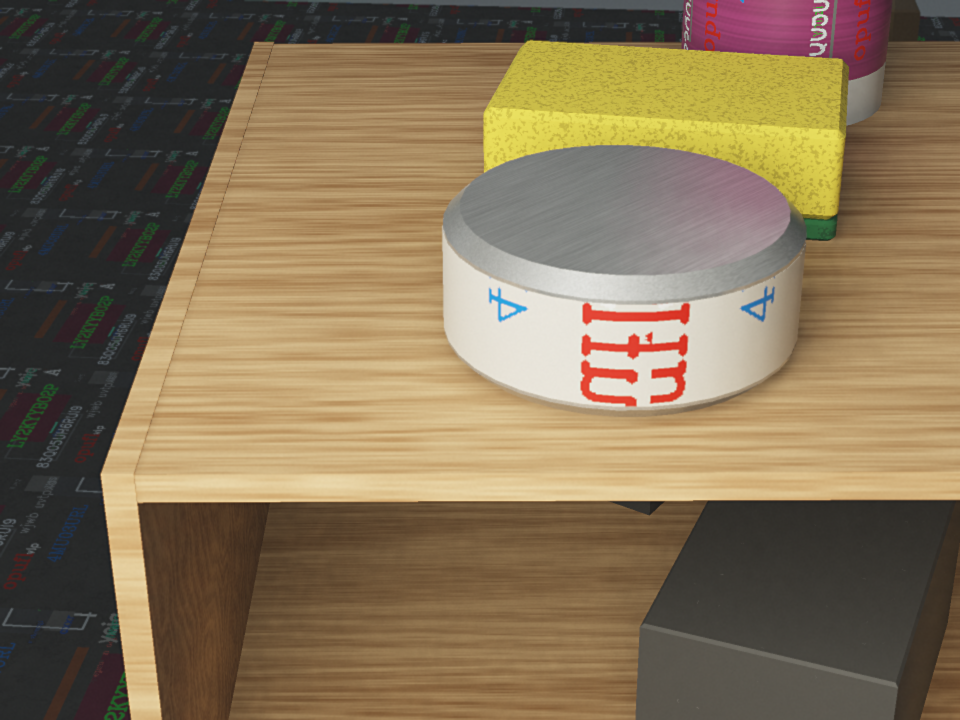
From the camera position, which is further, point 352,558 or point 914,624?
point 352,558

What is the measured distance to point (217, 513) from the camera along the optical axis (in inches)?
19.34

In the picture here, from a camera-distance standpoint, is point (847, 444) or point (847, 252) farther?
point (847, 252)

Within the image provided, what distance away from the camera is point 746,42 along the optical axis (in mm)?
542

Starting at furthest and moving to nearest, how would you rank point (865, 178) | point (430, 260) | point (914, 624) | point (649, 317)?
point (865, 178), point (430, 260), point (914, 624), point (649, 317)

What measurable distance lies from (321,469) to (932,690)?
0.234 meters

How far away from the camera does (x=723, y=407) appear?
1.306 ft

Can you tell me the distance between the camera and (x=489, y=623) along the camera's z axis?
0.551 metres

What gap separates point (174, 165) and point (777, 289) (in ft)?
12.091

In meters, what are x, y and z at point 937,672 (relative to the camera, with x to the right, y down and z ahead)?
(0.137, 0.094, 0.529)

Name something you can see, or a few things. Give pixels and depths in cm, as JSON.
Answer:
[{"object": "can", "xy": [622, 279], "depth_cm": 37.8}]

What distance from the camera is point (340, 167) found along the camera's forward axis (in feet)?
1.725

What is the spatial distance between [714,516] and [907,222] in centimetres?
9.8

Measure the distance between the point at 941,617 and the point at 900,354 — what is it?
12.8cm

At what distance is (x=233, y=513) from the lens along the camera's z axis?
523 mm

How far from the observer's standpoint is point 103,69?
14.957 ft

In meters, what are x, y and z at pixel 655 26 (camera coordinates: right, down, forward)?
(0.484, -0.920, 4.861)

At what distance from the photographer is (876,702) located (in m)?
0.421
